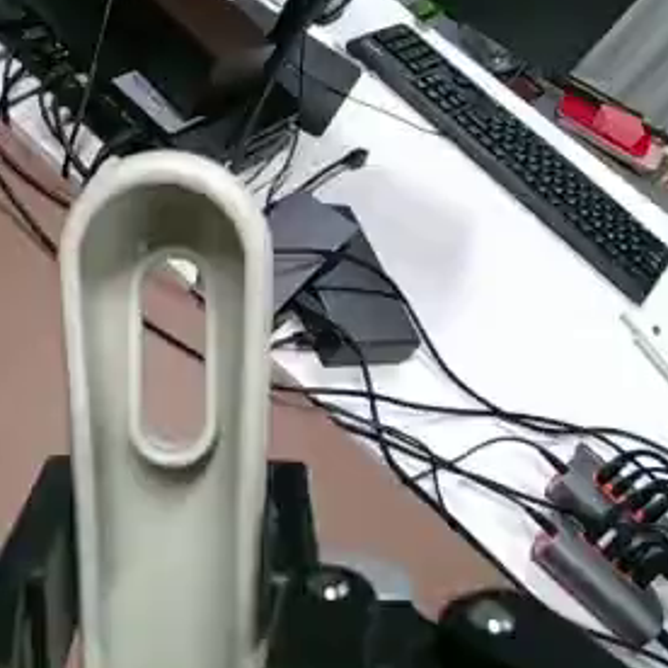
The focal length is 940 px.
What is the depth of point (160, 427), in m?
0.618
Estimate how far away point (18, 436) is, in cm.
56.6
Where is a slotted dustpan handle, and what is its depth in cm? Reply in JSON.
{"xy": [168, 509], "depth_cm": 14.7}
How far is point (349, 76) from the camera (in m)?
1.050
